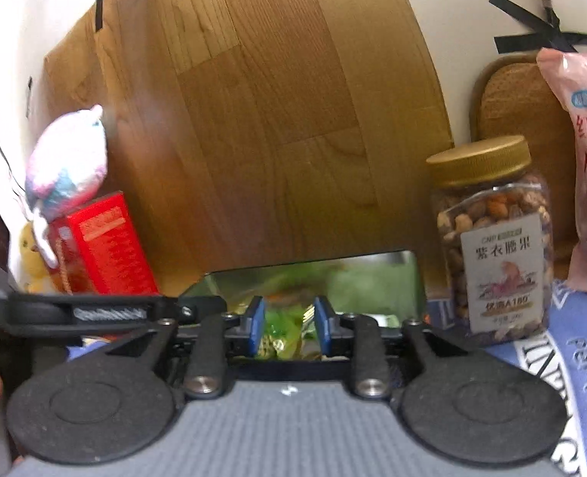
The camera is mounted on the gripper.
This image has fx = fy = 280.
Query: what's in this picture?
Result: A black gripper with blue-tipped fingers is in front of an open container of packaged items, with a gold-lidded jar of nuts to the right and a red packet to the left.
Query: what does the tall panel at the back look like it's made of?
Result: Wood
Query: Okay, the point at pixel (x=69, y=165) versus the red box at pixel (x=103, y=249): which one's closer to the camera?
Result: point at pixel (x=69, y=165)
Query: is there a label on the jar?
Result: Yes, a whitish one
